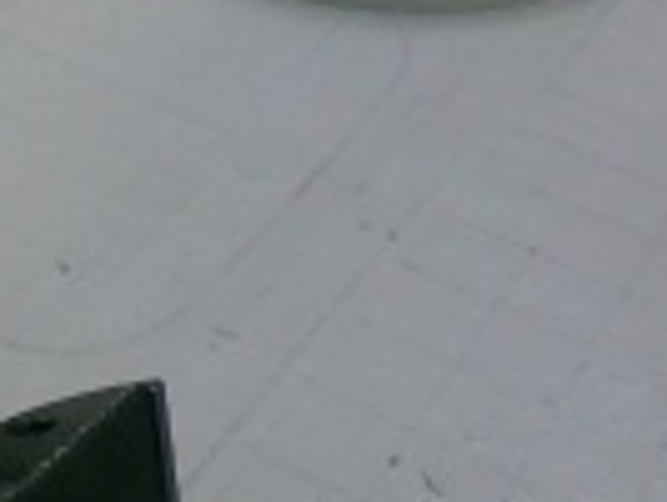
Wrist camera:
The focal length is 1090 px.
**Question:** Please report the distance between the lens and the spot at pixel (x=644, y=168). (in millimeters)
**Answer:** Approximately 280 millimeters.

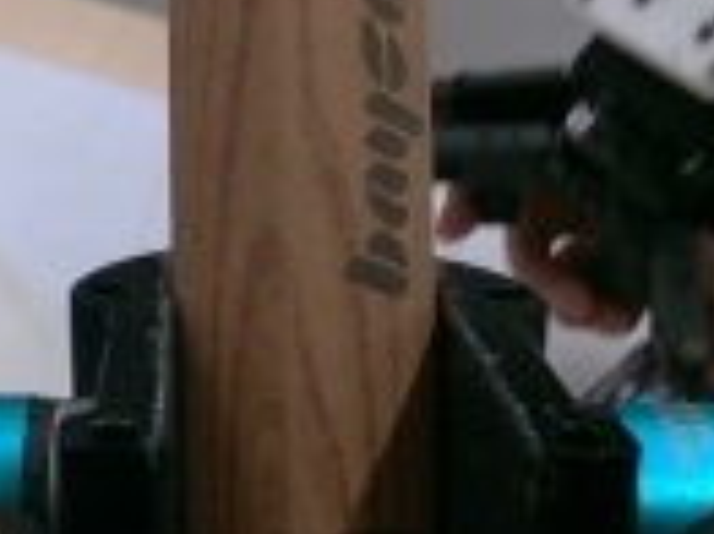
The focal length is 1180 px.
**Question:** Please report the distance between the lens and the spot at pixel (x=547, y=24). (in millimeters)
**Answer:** Approximately 2236 millimeters.

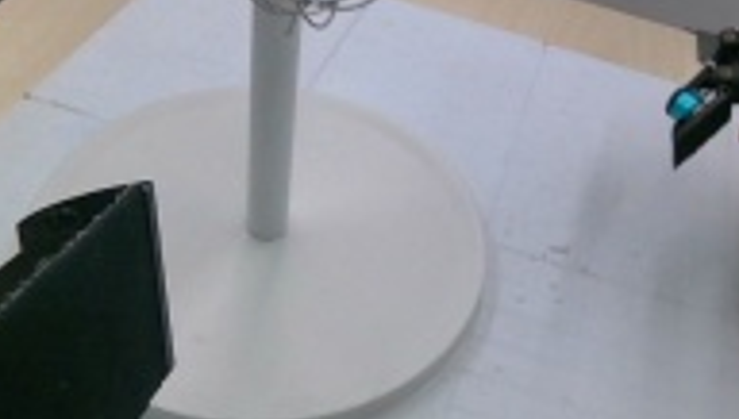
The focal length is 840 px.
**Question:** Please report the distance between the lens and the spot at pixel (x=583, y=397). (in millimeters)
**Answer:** Approximately 360 millimeters.

